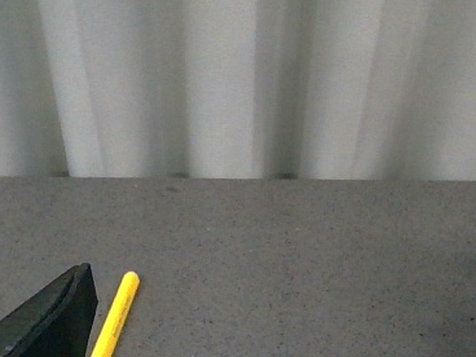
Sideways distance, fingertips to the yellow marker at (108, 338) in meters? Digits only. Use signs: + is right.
-0.123
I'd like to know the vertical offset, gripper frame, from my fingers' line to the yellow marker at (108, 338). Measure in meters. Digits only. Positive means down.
+0.246
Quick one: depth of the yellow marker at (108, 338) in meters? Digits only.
0.410
